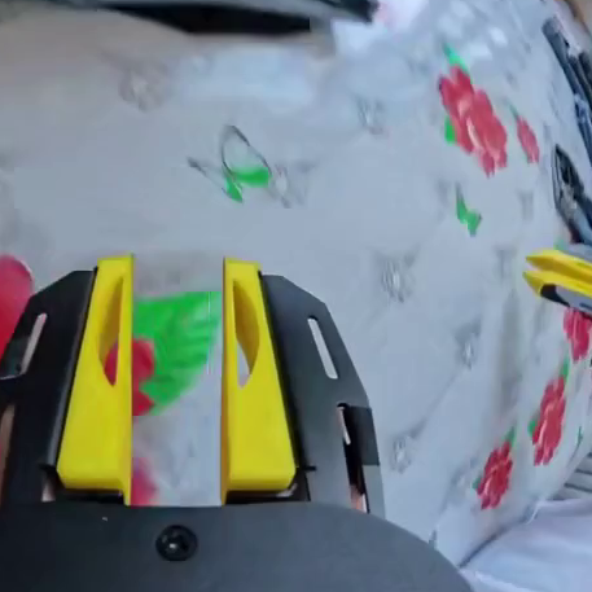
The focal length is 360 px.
is the spot at (452,399) nearer to camera compared to the spot at (219,66)
a) Yes
b) No
Answer:
b
For this image, is the camera closer to the spot at (169,465) or not, when compared with the spot at (408,270)?
a) No
b) Yes
Answer:
b
nearer the camera? the spot at (165,62) or the spot at (454,261)
a) the spot at (165,62)
b) the spot at (454,261)
Answer:
a
depth from camera for the spot at (188,9)
a) 4.0 inches
b) 7.4 inches
Answer:
b
Distance between the spot at (169,465) and the spot at (188,9) please
a) 18.0 inches
b) 11.1 inches
Answer:
b
If you stretched a string from the spot at (454,261) straight to the spot at (219,66), how long would it be?
a) 5.2 inches
b) 17.4 inches
c) 9.5 inches
Answer:
c
